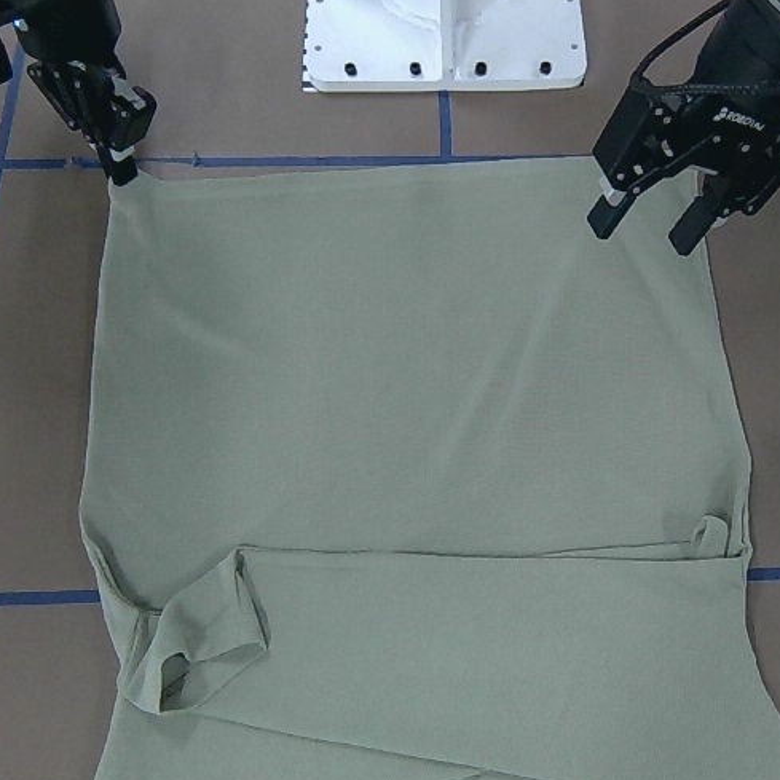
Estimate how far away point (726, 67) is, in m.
0.638
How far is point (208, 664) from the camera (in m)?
0.791
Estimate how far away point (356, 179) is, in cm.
98.0
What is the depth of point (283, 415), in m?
0.883
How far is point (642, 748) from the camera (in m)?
0.785
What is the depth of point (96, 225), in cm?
94.9
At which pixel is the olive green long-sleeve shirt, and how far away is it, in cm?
(417, 538), 84.3 cm
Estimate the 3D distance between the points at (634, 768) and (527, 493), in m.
0.221
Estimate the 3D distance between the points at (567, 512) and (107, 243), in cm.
45.4
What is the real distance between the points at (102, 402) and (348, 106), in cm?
35.7
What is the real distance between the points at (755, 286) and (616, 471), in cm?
22.1
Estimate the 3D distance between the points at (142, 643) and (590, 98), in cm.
62.2
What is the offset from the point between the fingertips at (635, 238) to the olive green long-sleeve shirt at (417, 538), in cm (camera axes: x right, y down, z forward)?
-15.7, 21.1, 10.2
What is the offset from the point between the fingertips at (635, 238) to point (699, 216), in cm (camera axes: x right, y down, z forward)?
4.2, -1.4, -0.3
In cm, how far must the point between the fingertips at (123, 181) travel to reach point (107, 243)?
5.5
